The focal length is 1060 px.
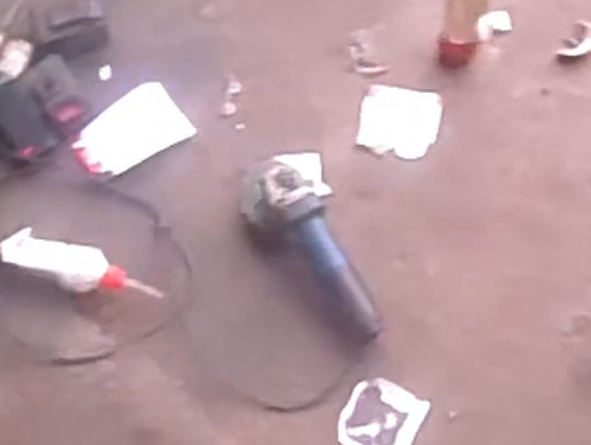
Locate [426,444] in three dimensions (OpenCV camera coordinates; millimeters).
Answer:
(174, 293, 1393)

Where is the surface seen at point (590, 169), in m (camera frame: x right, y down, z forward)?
(0.433, -0.077, 1.577)

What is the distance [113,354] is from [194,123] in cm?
37.3

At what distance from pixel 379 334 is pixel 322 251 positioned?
0.454 feet

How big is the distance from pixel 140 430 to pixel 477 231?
0.56m

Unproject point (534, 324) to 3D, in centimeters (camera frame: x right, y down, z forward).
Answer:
(32.9, 14.1, 146.3)

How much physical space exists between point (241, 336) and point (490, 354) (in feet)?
1.12

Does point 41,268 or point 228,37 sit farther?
point 228,37

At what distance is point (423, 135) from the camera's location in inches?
63.05

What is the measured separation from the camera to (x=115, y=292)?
1.49 m

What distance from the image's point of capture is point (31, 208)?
1.58 meters

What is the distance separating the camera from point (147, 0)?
5.488ft

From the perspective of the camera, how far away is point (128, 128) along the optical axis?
63.35 inches

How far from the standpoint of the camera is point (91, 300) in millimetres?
1489

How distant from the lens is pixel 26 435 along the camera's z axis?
142.0 centimetres

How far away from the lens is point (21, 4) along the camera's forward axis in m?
1.66

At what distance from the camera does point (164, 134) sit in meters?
1.61

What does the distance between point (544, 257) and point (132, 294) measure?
588 millimetres

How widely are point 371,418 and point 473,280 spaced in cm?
25.3
